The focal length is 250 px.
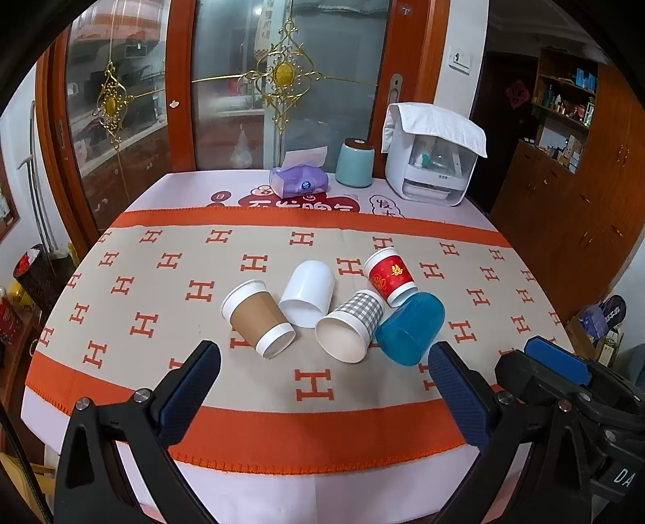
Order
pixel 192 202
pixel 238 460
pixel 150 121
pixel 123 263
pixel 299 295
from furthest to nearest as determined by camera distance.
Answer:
pixel 150 121 > pixel 192 202 > pixel 123 263 > pixel 299 295 > pixel 238 460

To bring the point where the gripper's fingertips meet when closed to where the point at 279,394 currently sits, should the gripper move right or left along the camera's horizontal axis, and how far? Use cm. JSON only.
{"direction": "left", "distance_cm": 5.0}

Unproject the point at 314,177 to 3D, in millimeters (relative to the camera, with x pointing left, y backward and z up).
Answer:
(18, -615, 249)

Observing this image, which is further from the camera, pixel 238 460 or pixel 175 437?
pixel 238 460

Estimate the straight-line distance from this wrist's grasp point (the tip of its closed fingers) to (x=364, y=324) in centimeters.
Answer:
16.7

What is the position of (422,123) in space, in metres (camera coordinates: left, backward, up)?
(-0.259, -0.514, 0.383)

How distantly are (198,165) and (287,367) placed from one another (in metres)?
0.775

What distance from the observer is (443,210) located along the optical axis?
2.239ft

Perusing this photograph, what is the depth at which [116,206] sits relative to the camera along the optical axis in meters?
0.845

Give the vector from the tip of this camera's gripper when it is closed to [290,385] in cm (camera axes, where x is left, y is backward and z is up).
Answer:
(3.8, -15.1, -10.3)

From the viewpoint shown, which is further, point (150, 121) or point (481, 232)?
point (150, 121)

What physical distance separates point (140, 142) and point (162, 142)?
33.9 centimetres

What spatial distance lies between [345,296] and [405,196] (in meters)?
0.445

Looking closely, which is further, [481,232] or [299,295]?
[481,232]

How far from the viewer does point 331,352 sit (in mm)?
318

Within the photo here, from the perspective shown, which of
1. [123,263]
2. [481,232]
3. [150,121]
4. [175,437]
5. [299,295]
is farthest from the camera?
[150,121]

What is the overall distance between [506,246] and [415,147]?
400mm

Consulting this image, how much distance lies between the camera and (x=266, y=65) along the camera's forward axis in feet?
1.751

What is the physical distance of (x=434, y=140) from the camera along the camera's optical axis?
0.578m

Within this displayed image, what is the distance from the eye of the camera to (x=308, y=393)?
277mm

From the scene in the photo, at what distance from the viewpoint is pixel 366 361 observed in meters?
0.317

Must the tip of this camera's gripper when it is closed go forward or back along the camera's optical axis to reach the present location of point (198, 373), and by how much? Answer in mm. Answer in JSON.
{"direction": "back", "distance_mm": 45}

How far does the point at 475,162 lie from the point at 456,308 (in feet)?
1.646

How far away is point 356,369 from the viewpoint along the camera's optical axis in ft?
1.007

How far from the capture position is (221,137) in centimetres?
69.2

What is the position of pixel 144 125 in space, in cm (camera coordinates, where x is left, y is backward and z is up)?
(143.4, -135.4, 119.4)

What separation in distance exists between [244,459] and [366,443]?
0.140m
